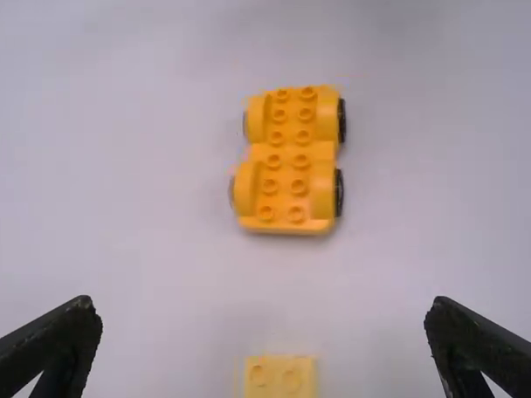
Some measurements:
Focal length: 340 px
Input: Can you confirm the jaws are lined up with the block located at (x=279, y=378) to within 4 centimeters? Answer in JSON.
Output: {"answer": false}
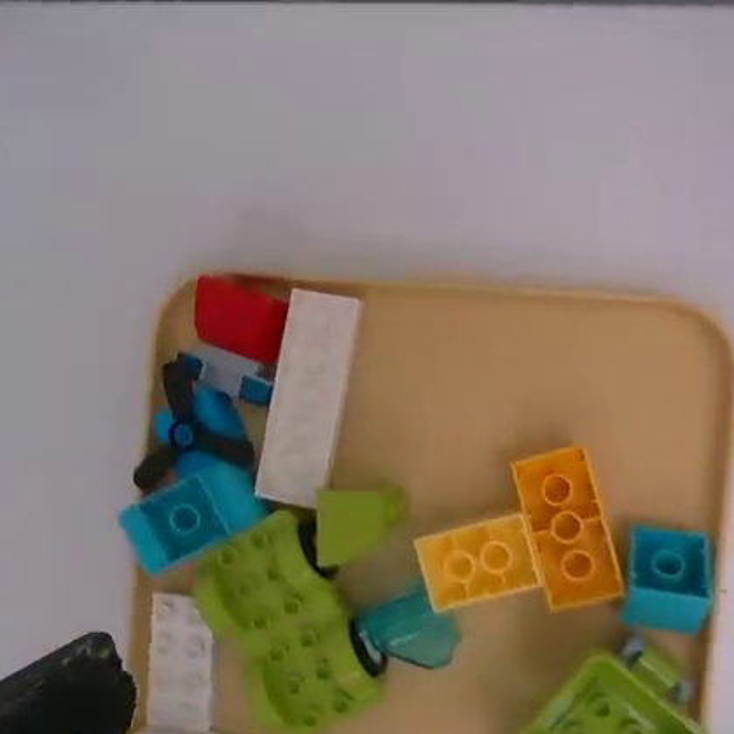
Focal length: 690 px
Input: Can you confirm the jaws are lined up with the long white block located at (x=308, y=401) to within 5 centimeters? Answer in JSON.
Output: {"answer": false}
